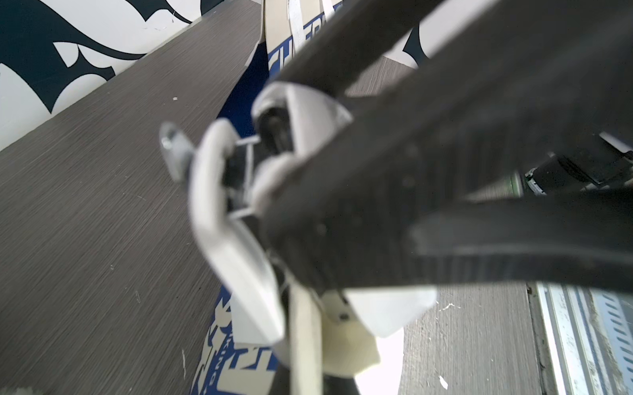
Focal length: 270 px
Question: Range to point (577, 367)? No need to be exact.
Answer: 35 cm

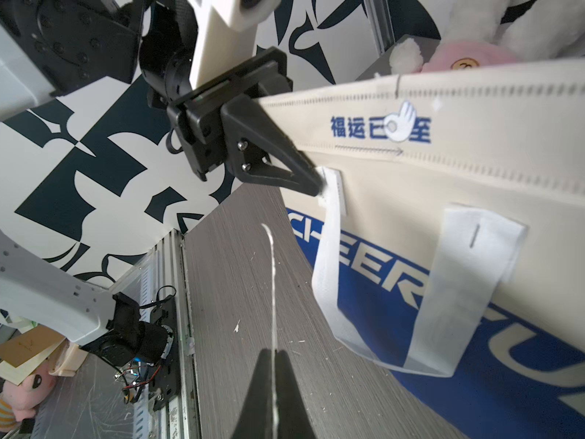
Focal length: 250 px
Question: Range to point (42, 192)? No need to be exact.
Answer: 54 cm

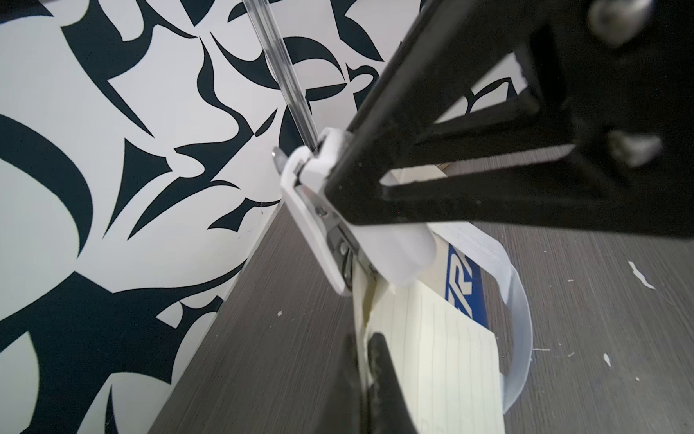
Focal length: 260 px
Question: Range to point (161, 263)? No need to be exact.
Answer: 38 cm

